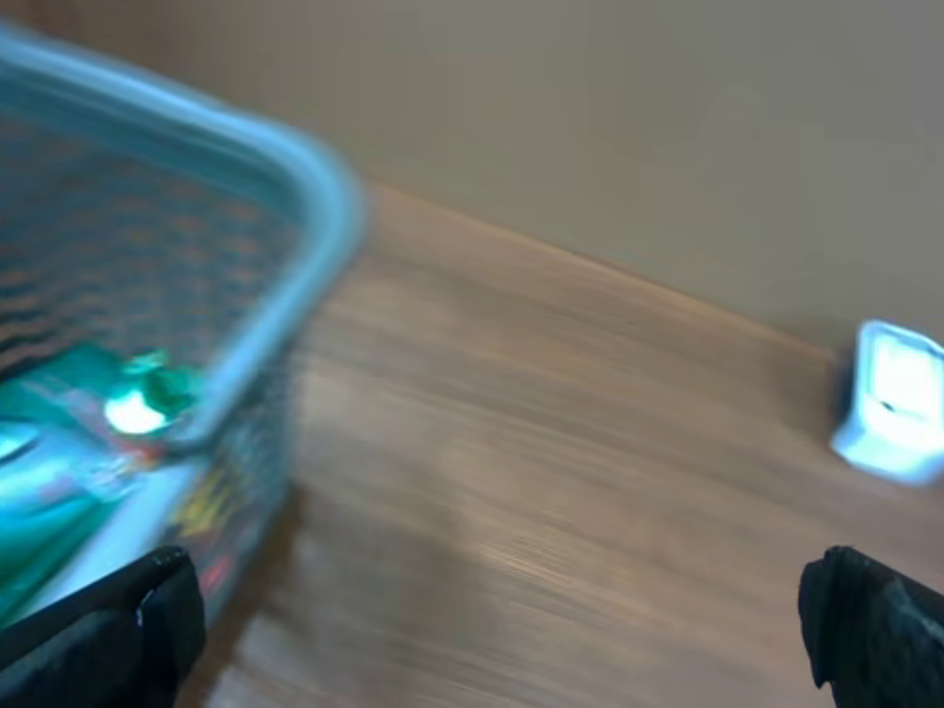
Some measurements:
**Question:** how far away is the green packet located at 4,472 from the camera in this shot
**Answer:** 368 mm.

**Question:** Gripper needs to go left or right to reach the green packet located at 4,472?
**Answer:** Left.

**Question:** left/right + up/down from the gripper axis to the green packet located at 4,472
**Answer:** 295 mm to the left, 152 mm down.

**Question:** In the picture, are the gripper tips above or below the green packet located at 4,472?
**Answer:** Below.

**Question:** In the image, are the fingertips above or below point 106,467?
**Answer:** Below.

